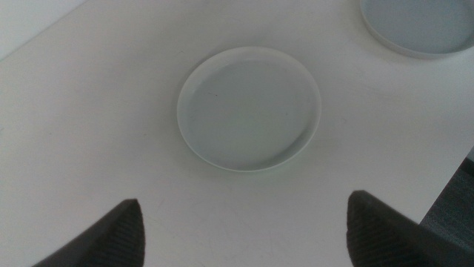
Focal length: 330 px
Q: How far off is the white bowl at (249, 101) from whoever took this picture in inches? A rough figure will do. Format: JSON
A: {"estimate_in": 18}
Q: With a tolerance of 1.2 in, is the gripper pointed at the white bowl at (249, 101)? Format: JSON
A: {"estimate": false}
